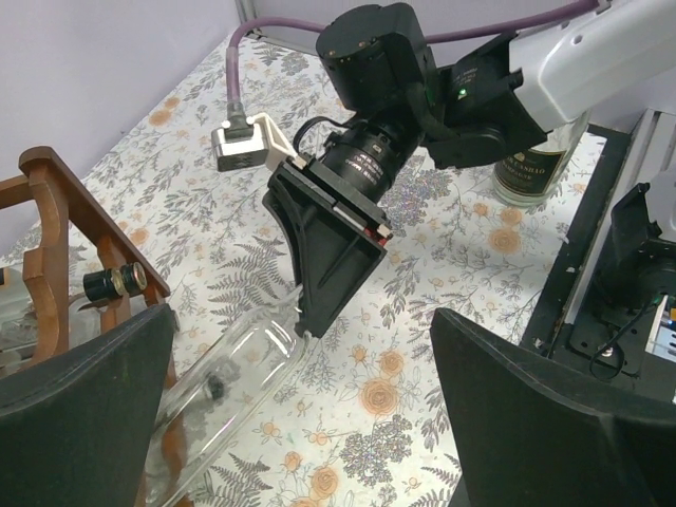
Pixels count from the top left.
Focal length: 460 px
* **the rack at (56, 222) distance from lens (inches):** 14.5
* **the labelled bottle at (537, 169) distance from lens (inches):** 21.8
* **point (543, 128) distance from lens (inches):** 13.0
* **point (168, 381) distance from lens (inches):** 20.2
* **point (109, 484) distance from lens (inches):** 3.8
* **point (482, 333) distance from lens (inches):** 4.6
